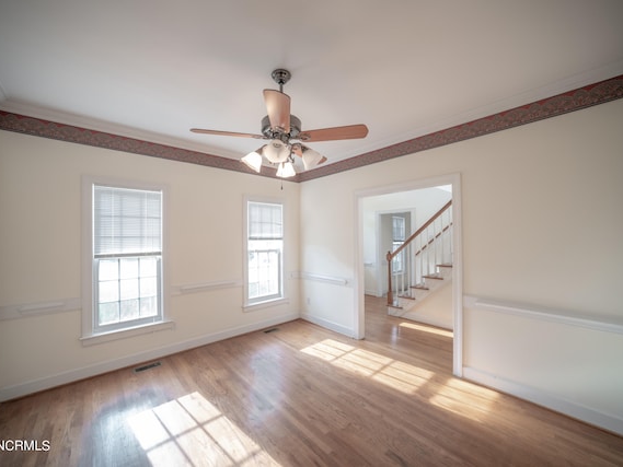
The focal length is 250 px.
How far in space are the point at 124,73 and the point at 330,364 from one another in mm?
3536

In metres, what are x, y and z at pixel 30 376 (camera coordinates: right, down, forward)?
(-2.77, 1.41, 2.36)

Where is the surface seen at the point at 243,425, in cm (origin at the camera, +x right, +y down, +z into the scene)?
(-57, 160, 206)

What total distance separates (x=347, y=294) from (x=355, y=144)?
89.4 inches

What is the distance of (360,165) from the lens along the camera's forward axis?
378 centimetres

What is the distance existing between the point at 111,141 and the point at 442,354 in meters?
4.88

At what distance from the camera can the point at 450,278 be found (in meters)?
4.40

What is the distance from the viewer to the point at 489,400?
2438mm

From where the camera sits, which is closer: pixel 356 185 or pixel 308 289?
pixel 356 185

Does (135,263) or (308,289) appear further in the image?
(308,289)

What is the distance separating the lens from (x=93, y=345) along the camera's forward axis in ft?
8.86

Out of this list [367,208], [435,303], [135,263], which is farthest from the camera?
[367,208]

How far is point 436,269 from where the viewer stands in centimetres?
480

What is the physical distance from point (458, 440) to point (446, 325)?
274 cm

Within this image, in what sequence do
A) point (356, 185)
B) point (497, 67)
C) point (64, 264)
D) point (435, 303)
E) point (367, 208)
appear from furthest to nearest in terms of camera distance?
point (367, 208)
point (435, 303)
point (356, 185)
point (64, 264)
point (497, 67)

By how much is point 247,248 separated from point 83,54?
283cm

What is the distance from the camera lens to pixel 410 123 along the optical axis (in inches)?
116

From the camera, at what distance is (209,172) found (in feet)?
11.8

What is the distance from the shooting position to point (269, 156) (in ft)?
6.59

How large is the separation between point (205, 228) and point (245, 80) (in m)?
2.17

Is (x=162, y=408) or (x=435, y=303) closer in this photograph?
(x=162, y=408)

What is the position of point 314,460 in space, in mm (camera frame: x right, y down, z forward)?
(19, 1584, 1750)

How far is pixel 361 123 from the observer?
114 inches
